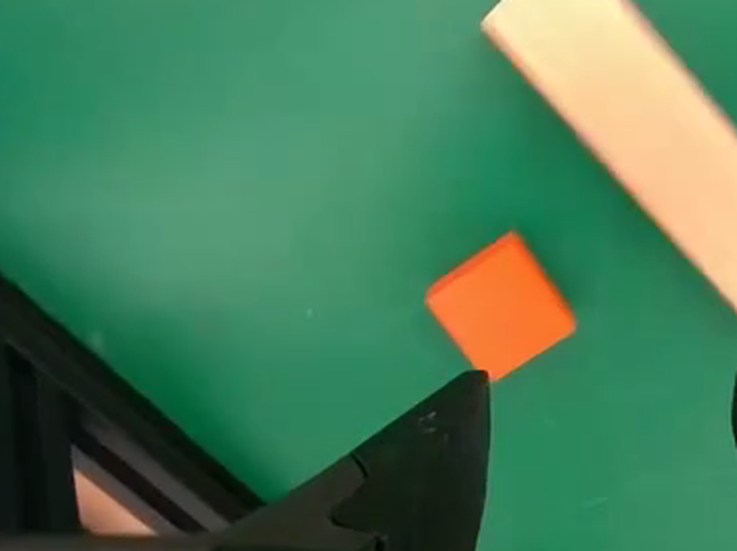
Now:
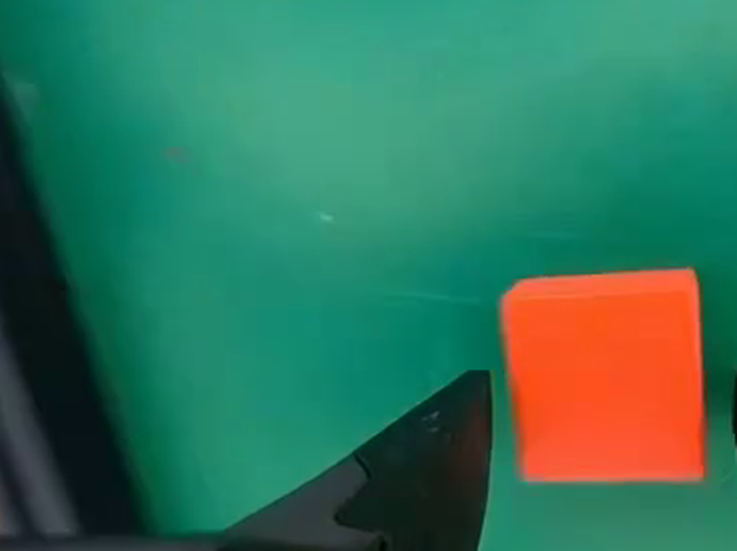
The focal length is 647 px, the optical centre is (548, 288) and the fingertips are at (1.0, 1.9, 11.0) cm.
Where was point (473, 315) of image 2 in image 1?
[418, 318]
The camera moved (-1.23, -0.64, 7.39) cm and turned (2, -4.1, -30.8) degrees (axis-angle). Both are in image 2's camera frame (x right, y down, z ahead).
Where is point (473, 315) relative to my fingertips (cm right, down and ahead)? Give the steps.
In image 1: (418, 318)
Lens distortion: small
Corrected for the turn = (418, 318) rotated by (-2, 4.1, 30.8) degrees = (460, 281)
Disparity in y = 281 - 315 = -34 px
Pixels from centre = 281 - 288 = -7 px
Depth = (focal length × move down - pixels from centre × move ahead) / disparity = (647 × (-0.64) - (-7) × 7.39) / (-34) = (-414.08 - (-51.73)) / (-34) = -362.35 / (-34) = 10.7 cm
Right of the camera = (x - centre x) × depth / focal length = (473 - 548) × 10.7 / 647 = -1.2 cm
Down from the camera = (y - centre y) × depth / focal length = (315 - 288) × 10.7 / 647 = 0.4 cm
From the fingertips = (right, down, depth) - fingertips = (-1.2, 0.4, 10.7) - (1.0, 1.9, 11.0) = (-2.2, -1.5, -0.3) cm
Between the fingers? maybe
